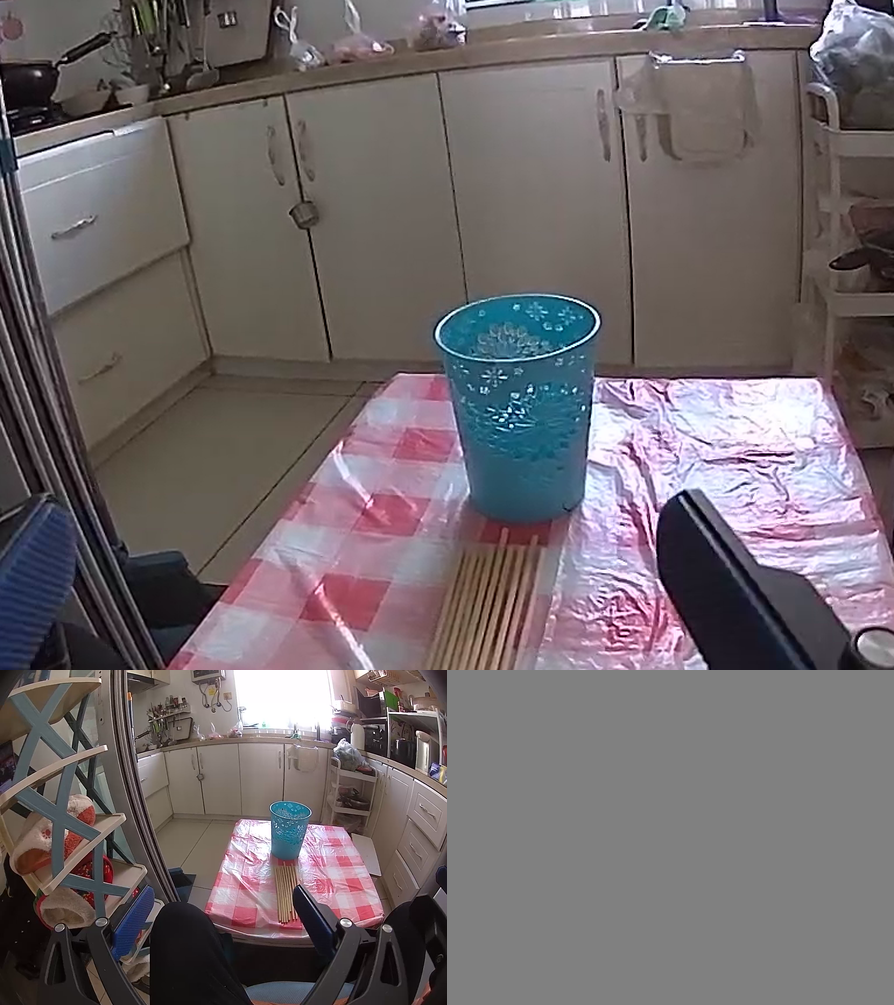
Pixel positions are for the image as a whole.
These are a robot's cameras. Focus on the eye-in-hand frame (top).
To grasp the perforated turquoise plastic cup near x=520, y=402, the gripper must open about 10.7 cm.
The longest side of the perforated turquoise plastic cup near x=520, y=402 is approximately 19.5 cm.
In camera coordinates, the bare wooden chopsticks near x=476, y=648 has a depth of 43.7 cm.
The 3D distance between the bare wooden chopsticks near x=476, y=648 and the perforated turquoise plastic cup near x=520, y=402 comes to 18.0 cm.
